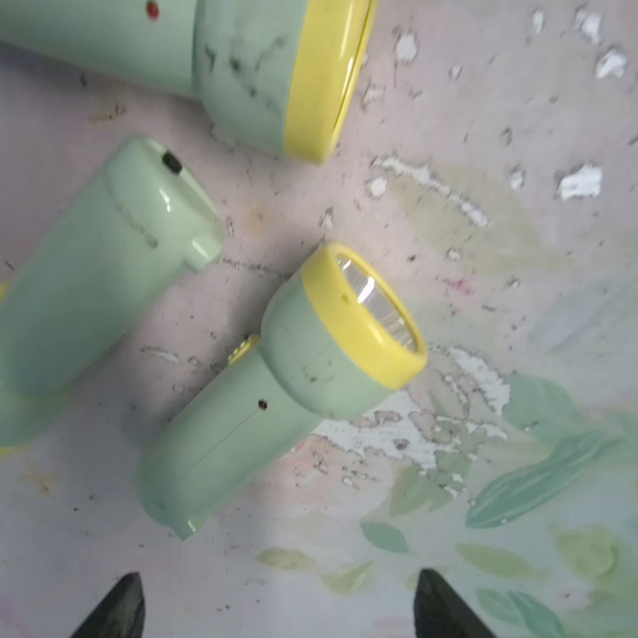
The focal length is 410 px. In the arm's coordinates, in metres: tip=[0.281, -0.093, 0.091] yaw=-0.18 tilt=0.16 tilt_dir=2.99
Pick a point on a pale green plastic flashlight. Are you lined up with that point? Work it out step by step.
Pale green plastic flashlight: pixel (136, 232)
Spot straight below the gripper: (301, 444)
Offset right in the picture ~ -0.047 m
Offset up in the picture ~ 0.063 m
Picture right, in the arm's axes = (cos(yaw), sin(yaw)) = (cos(-0.18), sin(-0.18)) = (0.984, -0.179)
Picture up, in the arm's axes = (-sin(yaw), cos(yaw)) = (0.179, 0.984)
Move = offset right * picture right + offset up * picture up = -0.047 * (0.984, -0.179) + 0.063 * (0.179, 0.984) = (-0.035, 0.070) m
New position = tip + move = (0.281, -0.093) + (-0.035, 0.070) = (0.246, -0.023) m
Distance to move = sqrt((-0.035)**2 + 0.070**2) = 0.078 m
Lined up (within 0.02 m)? 0.078 >= 0.02, so no
